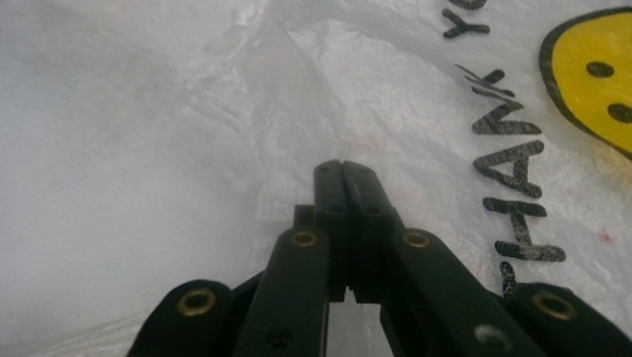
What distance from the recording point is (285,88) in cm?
15.3

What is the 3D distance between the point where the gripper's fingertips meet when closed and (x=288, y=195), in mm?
21

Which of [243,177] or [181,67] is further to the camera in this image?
[181,67]

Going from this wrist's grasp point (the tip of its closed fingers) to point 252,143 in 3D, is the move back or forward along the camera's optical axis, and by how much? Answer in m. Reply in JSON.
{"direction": "forward", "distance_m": 0.027}

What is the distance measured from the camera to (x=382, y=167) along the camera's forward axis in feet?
0.444

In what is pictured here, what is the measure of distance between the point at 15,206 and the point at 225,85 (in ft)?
0.314

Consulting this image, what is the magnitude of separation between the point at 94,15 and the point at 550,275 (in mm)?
248

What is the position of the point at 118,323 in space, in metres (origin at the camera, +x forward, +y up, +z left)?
(0.106, -0.048, 0.065)

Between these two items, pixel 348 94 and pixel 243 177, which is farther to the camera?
pixel 348 94

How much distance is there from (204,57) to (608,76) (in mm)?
202

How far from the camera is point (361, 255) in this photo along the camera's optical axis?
76mm

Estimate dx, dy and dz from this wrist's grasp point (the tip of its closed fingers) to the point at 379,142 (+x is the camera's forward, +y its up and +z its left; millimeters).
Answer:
(29, 22, -19)

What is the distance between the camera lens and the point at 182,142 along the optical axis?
139 millimetres

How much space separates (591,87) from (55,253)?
0.242 m

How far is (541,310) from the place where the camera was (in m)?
0.054

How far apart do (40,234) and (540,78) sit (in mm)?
227

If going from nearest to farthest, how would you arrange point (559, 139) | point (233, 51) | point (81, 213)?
1. point (81, 213)
2. point (559, 139)
3. point (233, 51)

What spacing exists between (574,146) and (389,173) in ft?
0.278

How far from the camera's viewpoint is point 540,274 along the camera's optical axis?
11.7 centimetres

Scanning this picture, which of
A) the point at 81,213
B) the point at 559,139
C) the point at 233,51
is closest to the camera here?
the point at 81,213

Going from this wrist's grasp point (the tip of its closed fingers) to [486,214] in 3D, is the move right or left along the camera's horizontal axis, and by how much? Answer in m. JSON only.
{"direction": "right", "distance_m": 0.059}

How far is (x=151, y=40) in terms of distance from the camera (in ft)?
0.549

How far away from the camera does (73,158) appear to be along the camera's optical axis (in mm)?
134

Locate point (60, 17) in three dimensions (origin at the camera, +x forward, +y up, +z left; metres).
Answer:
(0.174, 0.088, 0.138)

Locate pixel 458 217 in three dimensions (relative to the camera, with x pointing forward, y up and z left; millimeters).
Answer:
(126, -16, -56)

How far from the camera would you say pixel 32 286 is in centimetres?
11.0

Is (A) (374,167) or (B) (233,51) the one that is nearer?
(A) (374,167)
